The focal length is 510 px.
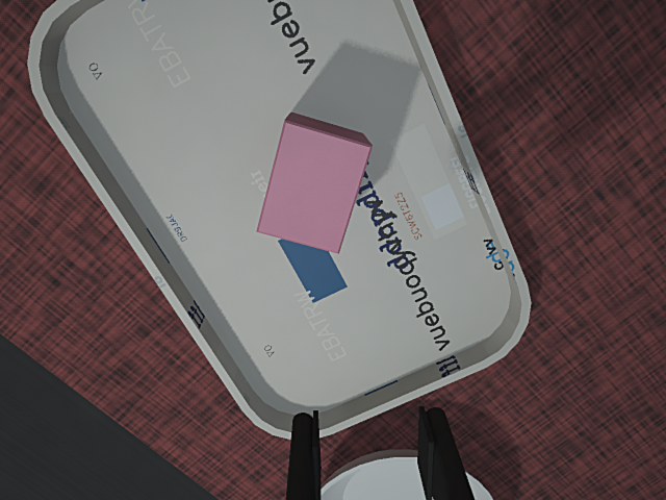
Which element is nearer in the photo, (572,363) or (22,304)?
(22,304)

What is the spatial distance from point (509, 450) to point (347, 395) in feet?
0.387

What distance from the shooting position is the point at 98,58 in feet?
0.814

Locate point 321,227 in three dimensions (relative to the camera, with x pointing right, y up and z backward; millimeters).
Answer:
(-5, 10, -225)

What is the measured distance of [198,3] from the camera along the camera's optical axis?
0.792 feet

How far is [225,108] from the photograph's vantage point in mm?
257

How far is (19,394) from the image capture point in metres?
0.663

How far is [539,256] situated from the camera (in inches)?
11.46

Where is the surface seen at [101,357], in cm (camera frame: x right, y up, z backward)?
(-14.0, -6.5, -30.5)

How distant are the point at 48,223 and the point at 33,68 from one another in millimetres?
84

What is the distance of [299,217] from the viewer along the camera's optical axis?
22.3cm

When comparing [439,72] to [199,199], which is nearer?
[439,72]

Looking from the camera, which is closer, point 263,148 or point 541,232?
point 263,148

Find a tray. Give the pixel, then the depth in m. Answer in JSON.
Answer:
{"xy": [202, 174], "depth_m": 0.268}

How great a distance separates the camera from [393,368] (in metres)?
0.309

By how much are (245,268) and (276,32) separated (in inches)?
4.90

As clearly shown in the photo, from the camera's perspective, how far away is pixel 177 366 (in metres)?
0.308

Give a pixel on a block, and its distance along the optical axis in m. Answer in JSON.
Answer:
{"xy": [313, 182], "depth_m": 0.218}

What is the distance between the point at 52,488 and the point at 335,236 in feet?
1.939
